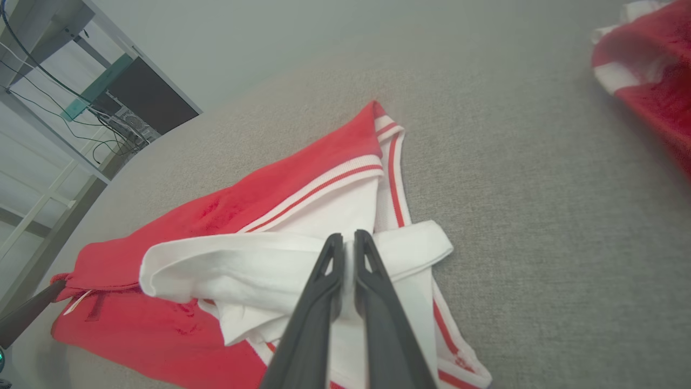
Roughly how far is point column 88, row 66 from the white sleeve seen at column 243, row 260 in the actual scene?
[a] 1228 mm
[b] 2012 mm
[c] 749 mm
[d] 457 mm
b
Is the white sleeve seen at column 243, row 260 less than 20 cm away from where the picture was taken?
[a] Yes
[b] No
a
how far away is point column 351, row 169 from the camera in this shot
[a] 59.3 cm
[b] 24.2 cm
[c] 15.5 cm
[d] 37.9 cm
c
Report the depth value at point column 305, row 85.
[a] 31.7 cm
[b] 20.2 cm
a
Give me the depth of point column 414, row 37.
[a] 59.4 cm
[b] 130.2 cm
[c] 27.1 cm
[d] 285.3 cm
c
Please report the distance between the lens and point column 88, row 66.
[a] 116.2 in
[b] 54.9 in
b
